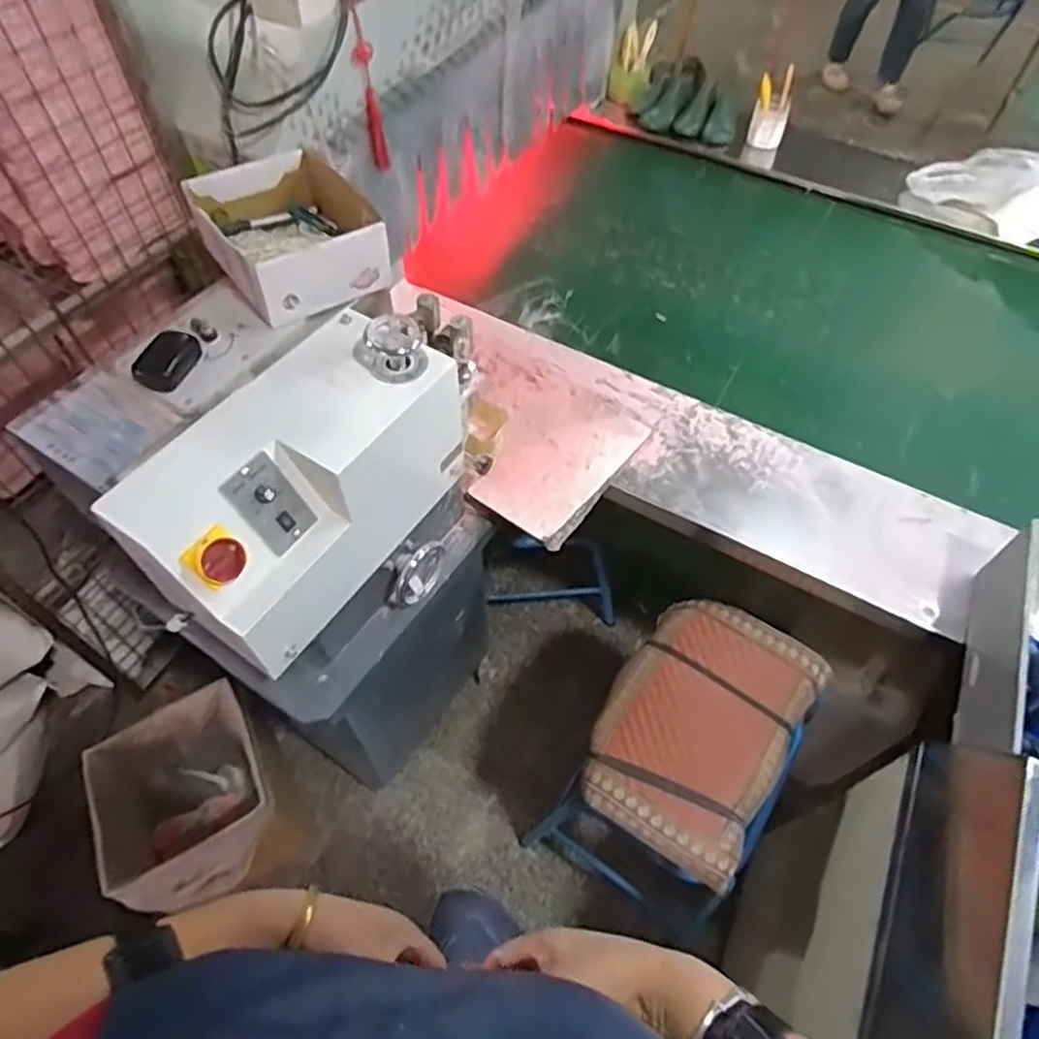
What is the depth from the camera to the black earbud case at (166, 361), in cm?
78.8
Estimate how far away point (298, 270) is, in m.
0.848
